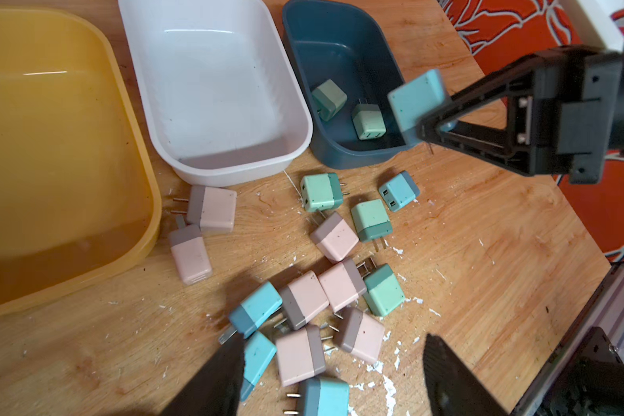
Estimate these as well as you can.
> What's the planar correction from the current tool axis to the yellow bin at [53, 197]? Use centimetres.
left by 26.2 cm / down by 2.6 cm
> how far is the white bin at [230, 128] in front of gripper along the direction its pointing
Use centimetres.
27.8 cm
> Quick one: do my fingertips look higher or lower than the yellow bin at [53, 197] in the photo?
lower
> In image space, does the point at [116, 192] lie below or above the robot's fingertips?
above
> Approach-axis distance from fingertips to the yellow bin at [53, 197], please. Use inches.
6.4 in
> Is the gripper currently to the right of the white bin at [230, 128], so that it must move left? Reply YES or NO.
YES
